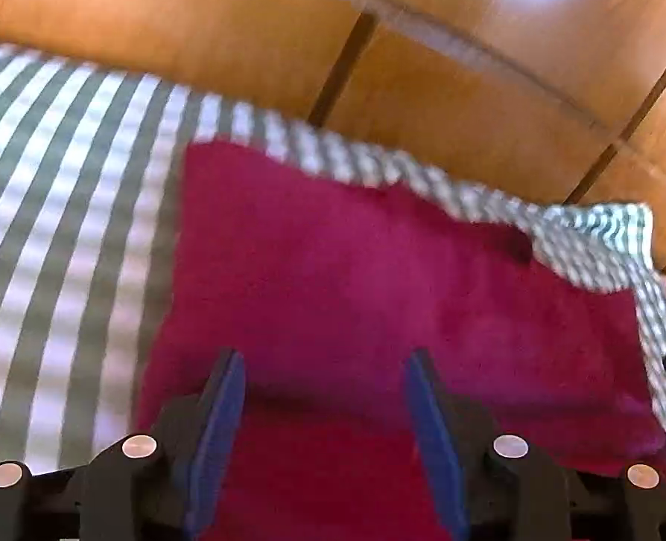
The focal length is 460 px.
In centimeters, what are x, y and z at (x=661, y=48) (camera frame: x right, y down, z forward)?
(42.6, -27.7, 42.8)

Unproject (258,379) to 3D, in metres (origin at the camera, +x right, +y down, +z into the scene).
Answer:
(-0.032, 0.047, 0.191)

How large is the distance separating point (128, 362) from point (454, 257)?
213 millimetres

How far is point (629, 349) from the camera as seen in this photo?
349 mm

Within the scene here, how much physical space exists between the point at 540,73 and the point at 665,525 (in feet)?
1.679

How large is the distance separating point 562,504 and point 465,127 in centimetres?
49.1

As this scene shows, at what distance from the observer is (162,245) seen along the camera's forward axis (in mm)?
227

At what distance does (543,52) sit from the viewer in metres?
0.431

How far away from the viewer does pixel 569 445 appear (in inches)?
10.07

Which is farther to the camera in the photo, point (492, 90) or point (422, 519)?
point (492, 90)

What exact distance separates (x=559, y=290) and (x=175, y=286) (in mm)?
295

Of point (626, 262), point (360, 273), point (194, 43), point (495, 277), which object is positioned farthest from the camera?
point (626, 262)

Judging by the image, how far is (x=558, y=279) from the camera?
0.364m

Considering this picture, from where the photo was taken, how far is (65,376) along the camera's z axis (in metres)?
0.157

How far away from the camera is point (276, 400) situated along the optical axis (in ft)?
0.638

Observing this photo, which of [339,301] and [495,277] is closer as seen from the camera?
[339,301]

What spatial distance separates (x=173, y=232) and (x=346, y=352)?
11.1cm

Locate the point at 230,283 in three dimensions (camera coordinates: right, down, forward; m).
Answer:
(-0.048, 0.007, 0.214)

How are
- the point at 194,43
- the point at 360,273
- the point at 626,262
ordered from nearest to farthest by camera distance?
the point at 360,273 < the point at 194,43 < the point at 626,262

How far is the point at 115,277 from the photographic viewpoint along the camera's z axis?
199 millimetres

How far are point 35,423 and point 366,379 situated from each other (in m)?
0.146

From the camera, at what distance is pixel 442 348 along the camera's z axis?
247 millimetres

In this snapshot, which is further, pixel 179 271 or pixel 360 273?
pixel 360 273
